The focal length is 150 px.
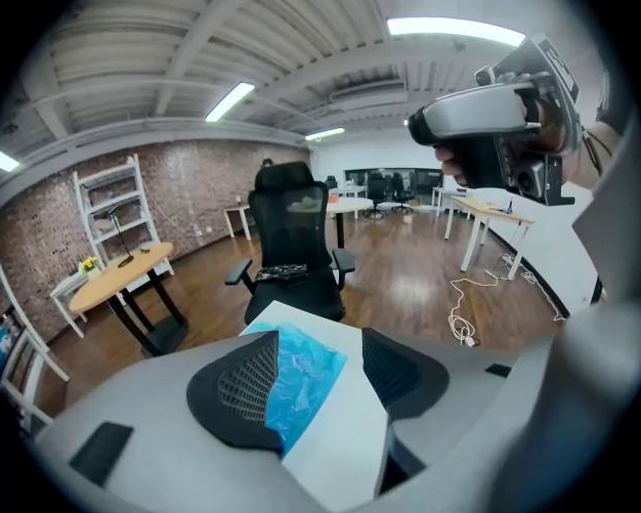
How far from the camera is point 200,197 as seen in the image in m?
2.653

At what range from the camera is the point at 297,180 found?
854mm

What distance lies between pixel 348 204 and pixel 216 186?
3.159 metres

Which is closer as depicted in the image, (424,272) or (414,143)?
(424,272)

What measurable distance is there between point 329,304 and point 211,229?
349.6cm

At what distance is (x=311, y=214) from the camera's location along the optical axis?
94.6 cm

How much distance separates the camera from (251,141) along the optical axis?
338.4 centimetres

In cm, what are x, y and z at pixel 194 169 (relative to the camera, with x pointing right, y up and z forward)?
(-261.7, 179.4, 237.9)

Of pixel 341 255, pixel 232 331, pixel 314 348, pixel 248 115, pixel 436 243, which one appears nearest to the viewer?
pixel 314 348

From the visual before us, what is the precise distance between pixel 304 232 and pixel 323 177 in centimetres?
558.7

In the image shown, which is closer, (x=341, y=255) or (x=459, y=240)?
(x=341, y=255)

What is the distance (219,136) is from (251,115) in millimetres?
924

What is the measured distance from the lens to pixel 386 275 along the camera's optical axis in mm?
1646

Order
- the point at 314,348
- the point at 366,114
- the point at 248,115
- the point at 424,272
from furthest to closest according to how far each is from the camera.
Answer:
the point at 366,114 > the point at 248,115 > the point at 424,272 > the point at 314,348

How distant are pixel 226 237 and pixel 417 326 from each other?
4.006 meters

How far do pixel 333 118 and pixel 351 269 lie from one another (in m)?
4.856

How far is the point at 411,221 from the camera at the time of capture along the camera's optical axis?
3379 mm

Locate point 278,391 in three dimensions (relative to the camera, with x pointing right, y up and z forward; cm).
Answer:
(-6.1, -19.8, 18.0)

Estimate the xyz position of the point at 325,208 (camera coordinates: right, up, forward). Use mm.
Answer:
(30, 308, 958)

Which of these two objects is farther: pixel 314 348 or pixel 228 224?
pixel 228 224

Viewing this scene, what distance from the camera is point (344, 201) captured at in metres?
1.821

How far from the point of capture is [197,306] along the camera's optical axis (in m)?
1.389

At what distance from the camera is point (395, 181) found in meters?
3.969
